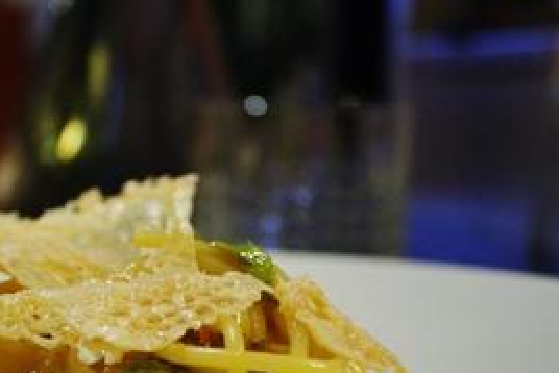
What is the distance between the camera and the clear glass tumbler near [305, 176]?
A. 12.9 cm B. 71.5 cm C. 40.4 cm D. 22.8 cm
B
